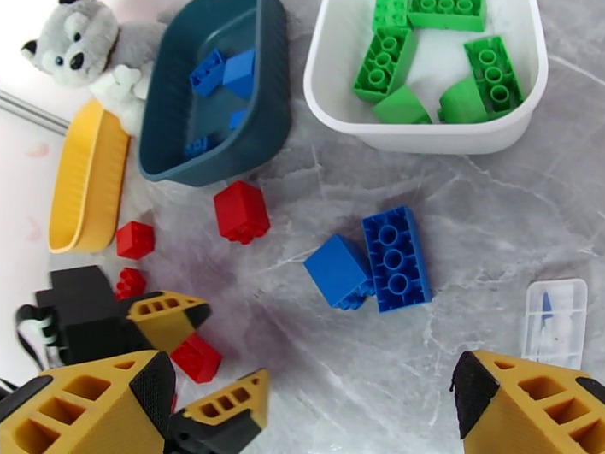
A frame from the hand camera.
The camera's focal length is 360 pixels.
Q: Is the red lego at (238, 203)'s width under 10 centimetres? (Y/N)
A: Y
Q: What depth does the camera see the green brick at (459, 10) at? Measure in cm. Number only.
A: 23.8
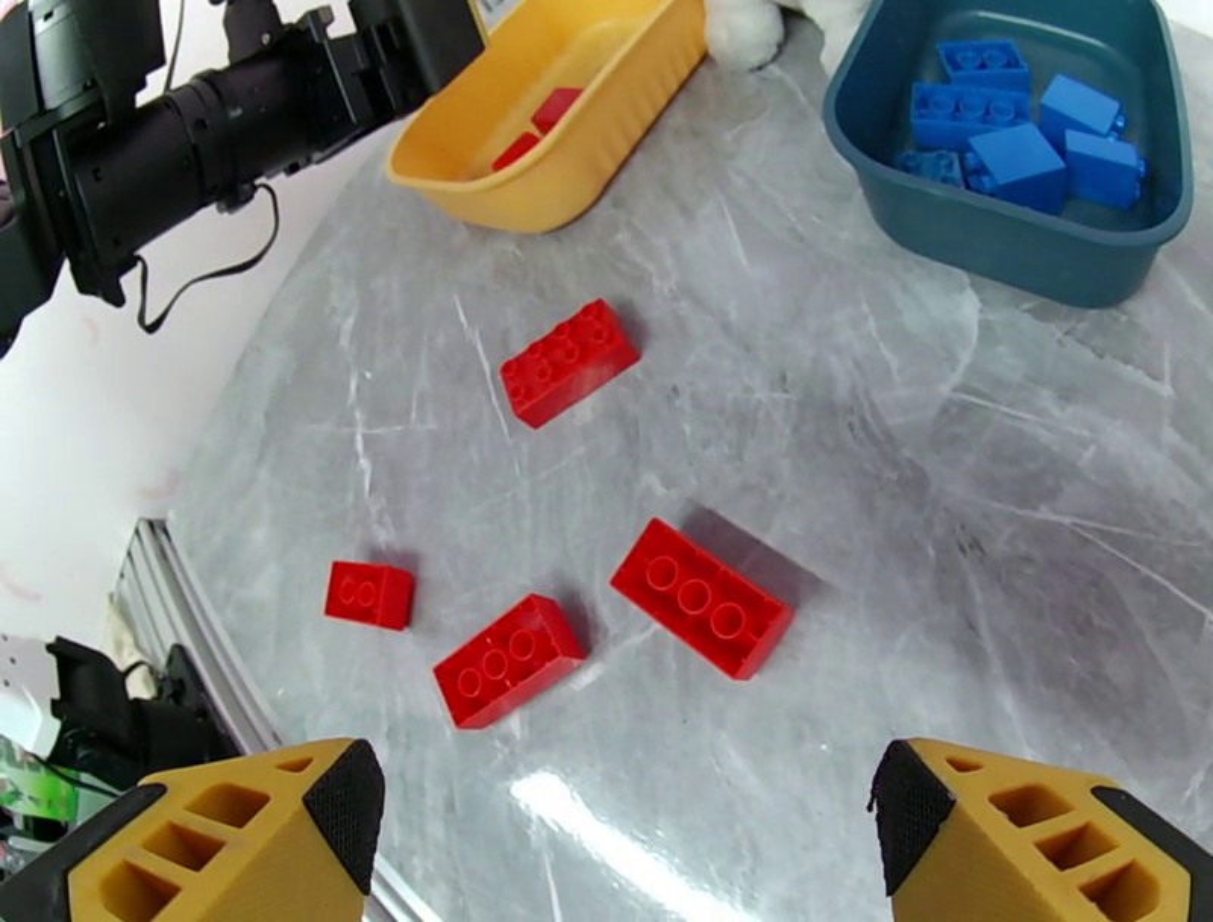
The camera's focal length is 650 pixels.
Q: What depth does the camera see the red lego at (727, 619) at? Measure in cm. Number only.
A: 22.3
